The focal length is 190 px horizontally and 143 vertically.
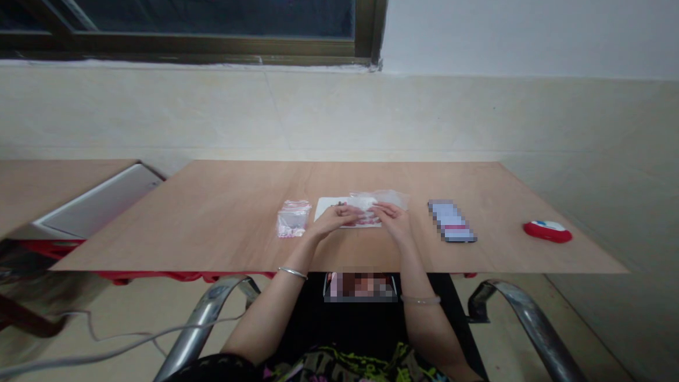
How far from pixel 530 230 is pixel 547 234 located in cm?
3.3

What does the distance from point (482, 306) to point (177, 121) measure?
1.092 meters

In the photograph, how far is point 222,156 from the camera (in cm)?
75.9

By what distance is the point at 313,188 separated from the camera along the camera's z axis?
2.049ft

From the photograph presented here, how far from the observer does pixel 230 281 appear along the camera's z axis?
36.1 cm

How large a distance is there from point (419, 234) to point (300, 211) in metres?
0.313

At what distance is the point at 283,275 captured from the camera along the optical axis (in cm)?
30.9

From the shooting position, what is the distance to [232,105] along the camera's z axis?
59.6 cm

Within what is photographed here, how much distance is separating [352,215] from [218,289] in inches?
11.22

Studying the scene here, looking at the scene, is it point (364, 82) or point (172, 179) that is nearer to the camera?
point (364, 82)

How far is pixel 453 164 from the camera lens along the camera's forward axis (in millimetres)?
705

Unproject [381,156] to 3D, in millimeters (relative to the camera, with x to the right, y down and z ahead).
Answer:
(167, -181, 725)

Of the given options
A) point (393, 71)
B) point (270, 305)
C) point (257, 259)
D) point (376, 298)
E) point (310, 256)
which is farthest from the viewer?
point (393, 71)

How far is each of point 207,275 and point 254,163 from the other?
80.4 cm

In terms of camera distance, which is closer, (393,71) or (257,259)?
(257,259)

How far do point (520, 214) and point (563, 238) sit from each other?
0.348 feet

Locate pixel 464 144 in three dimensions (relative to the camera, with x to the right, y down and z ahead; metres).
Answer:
(0.456, -0.223, 0.647)

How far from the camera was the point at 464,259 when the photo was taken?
393 millimetres

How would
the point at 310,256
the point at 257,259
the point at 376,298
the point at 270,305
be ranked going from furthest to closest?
the point at 257,259 > the point at 376,298 > the point at 310,256 > the point at 270,305

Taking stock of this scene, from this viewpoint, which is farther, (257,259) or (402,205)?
(402,205)

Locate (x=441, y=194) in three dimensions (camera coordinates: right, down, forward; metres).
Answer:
(0.328, 0.016, 0.577)

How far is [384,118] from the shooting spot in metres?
0.591

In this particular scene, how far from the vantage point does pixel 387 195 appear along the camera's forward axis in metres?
0.553
